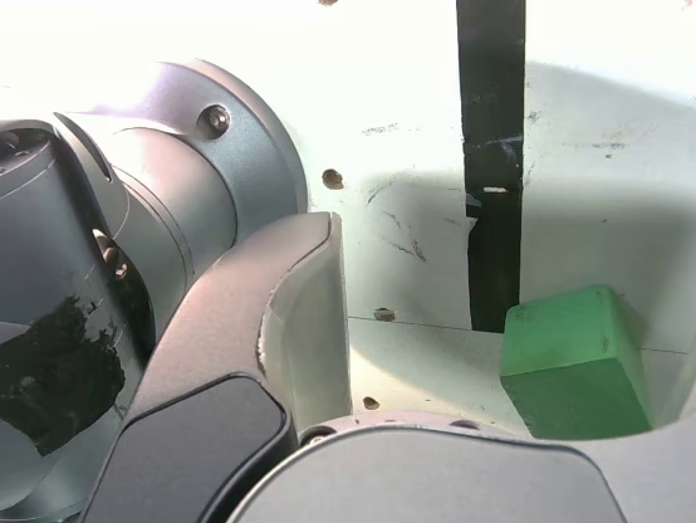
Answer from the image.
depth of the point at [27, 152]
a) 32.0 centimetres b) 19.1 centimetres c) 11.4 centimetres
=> c
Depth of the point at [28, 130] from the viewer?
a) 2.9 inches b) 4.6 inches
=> b
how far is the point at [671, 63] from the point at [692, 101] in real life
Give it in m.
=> 0.013 metres
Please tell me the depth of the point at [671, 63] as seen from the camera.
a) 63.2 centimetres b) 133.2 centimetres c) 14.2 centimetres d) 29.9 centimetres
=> c
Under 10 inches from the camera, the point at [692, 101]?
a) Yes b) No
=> a
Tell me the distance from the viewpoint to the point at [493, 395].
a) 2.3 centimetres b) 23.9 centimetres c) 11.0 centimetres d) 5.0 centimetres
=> b
